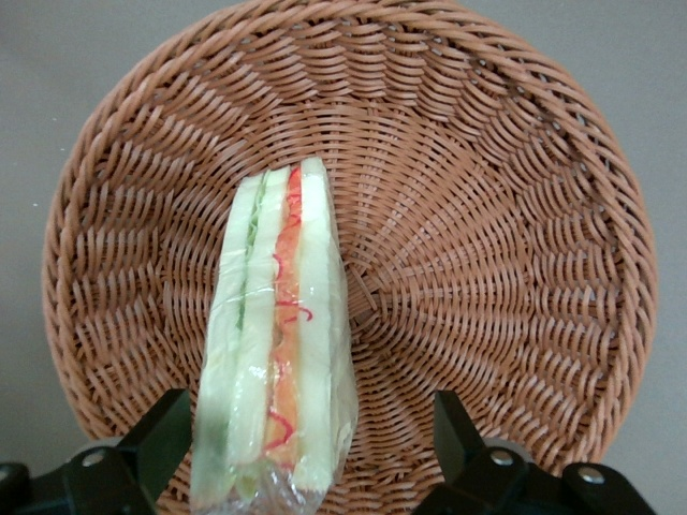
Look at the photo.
**Quick one: in the hand's frame, is the sandwich at column 277, row 334 up or down from the tool line, and how far?
A) 2.8 centimeters down
B) 2.8 centimeters up**
B)

**What's the lateral misalignment of the sandwich at column 277, row 334 relative to the jaws? Answer in cm.**
1.3 centimeters to the left

